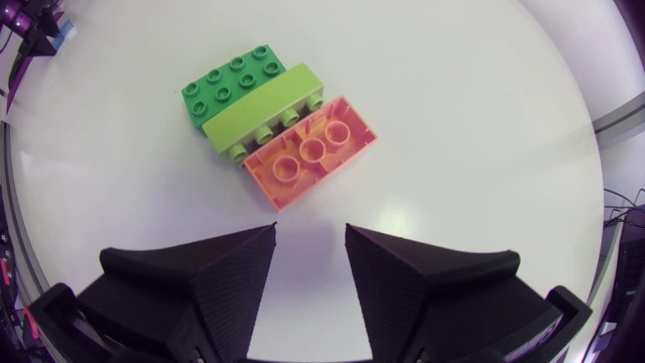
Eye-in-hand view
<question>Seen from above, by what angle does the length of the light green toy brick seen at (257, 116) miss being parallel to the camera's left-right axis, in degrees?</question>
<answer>about 37°</answer>
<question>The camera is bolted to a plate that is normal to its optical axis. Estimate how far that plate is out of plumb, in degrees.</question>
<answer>about 80°</answer>
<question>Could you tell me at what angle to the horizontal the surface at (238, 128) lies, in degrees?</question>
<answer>about 5°</answer>
